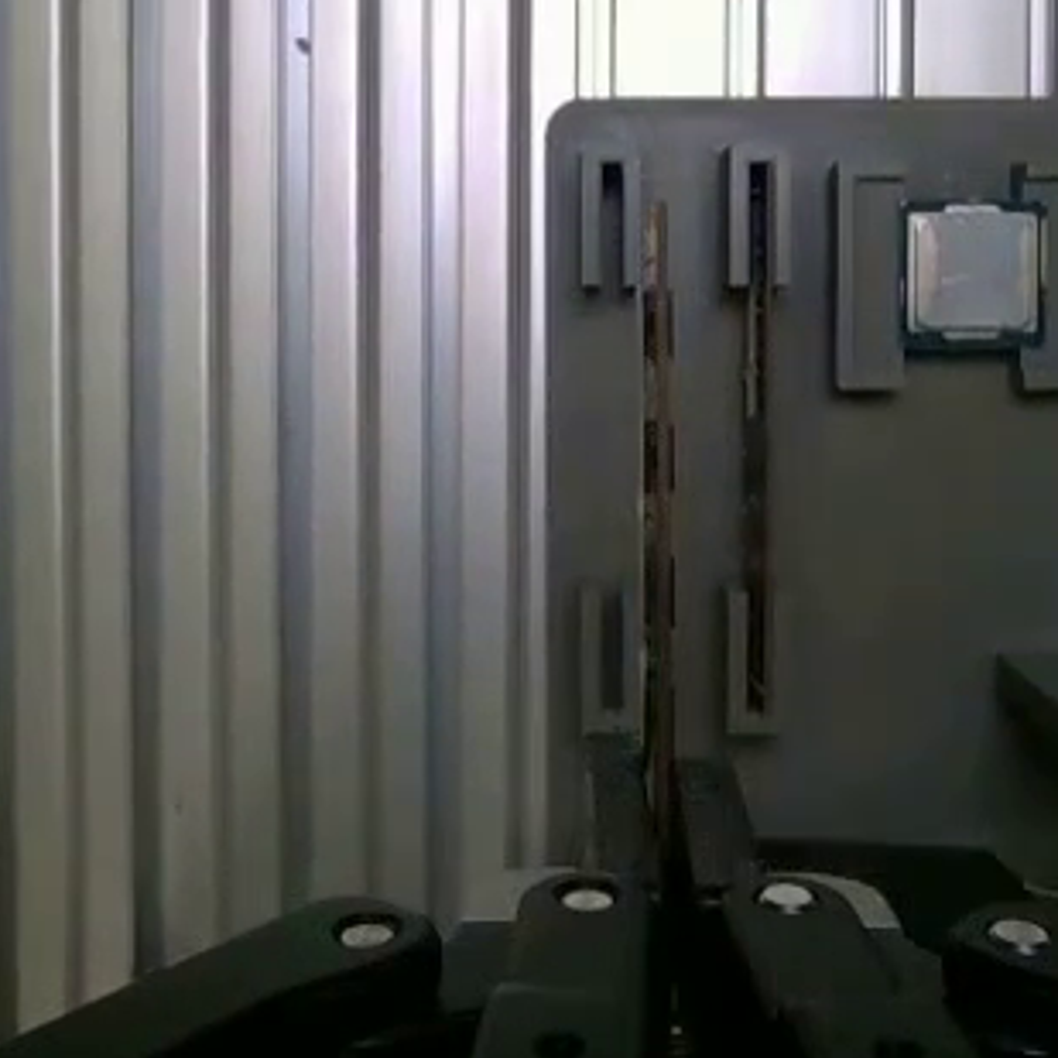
Query: Can you estimate how wide the square silver processor near column 974, row 255 actually is? Reply in plain English.
Result: Probably around 3.4 centimetres.
Query: Could you estimate how far the square silver processor near column 974, row 255 is from the camera? Reply in plain English.
Result: 33.4 centimetres or so.
